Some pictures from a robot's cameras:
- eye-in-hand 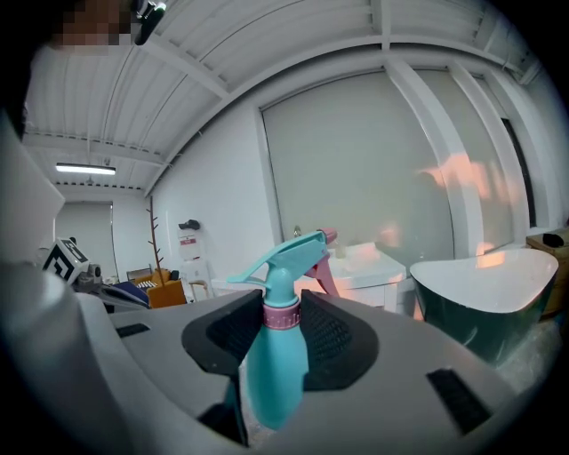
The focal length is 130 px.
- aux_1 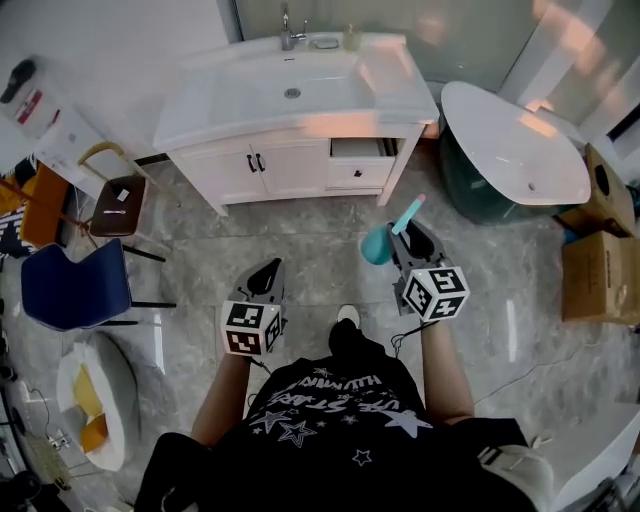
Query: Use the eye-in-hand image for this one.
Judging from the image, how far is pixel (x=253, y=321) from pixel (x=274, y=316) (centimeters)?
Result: 1.6 centimetres
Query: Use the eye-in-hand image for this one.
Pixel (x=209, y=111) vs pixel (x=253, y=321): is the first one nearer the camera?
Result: no
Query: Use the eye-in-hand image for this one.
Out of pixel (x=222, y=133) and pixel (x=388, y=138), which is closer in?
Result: pixel (x=388, y=138)
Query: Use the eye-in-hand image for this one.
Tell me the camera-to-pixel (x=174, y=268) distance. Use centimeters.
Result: 214.3 centimetres
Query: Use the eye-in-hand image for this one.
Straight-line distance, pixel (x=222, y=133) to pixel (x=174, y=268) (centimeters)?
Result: 256.1 centimetres
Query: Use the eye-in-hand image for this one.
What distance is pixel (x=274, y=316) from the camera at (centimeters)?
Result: 9.2 centimetres
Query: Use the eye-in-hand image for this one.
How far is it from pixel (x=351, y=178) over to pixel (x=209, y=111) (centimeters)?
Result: 203.9 centimetres
